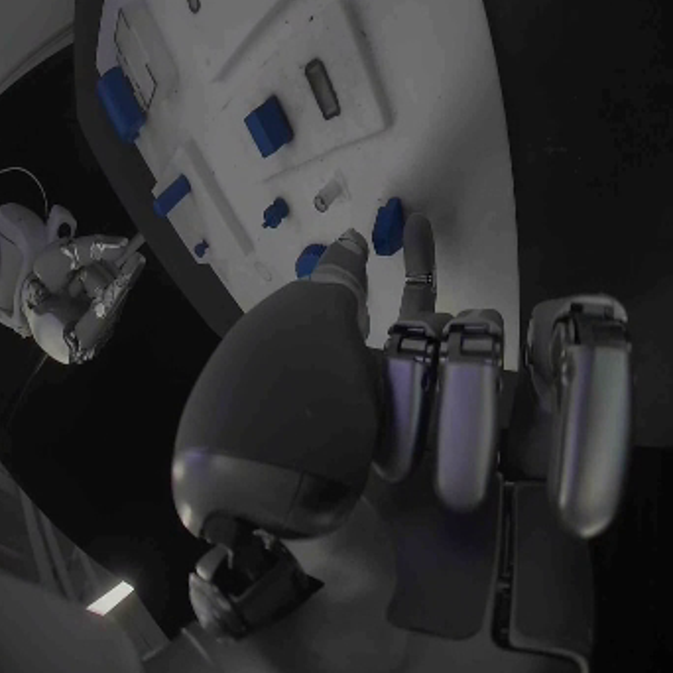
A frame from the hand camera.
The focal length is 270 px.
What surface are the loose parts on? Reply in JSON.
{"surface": "white table"}
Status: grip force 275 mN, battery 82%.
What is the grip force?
The grip force is 275 mN.
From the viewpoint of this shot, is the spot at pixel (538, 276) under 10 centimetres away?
no
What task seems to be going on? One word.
Grasping
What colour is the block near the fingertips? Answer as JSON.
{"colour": "blue"}
